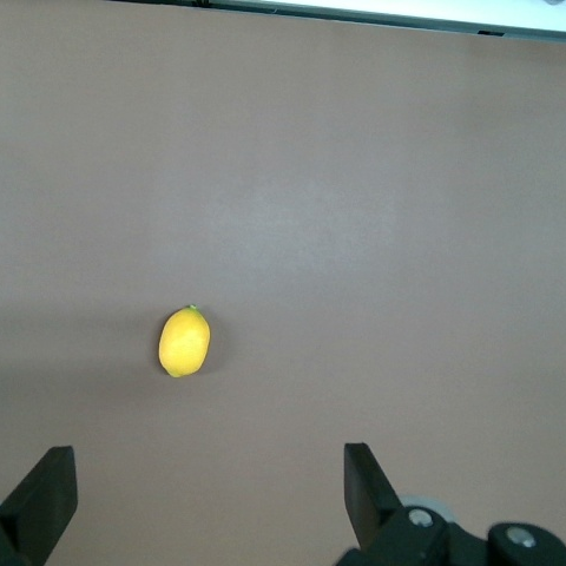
> Horizontally speaking, does the yellow lemon need to move left or right to be in the middle of the image?
right
> Considering only width, is the yellow lemon too wide to pass between fingers opened to 100 mm?
no
